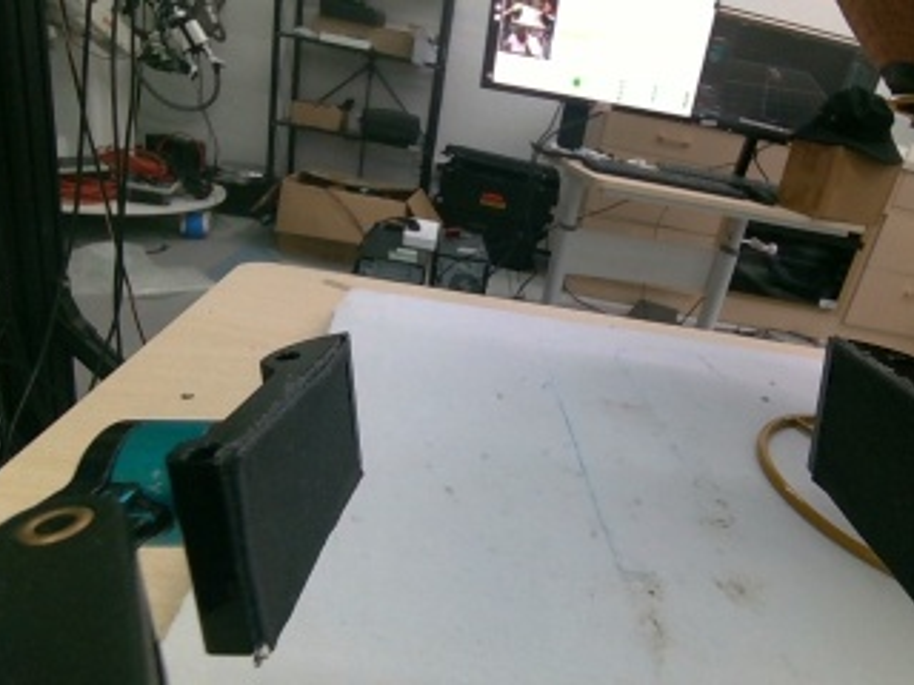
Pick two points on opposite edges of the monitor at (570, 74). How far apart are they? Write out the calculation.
Physical size ≈ 61.2 cm
Endpoints: (484, 74), (698, 74)
Apparent size = 698 − 484 = 214 px
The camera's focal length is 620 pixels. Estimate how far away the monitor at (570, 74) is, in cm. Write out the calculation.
Distance from the camera = focal length × physical size / apparent size = 620 × 61.2 / 214 = 177.3 cm
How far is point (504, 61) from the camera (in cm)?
167.4
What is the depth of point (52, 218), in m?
0.97
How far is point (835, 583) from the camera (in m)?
0.24
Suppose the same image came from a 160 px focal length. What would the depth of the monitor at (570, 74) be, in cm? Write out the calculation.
Distance from the camera = focal length × physical size / apparent size = 160 × 61.2 / 214 = 45.8 cm
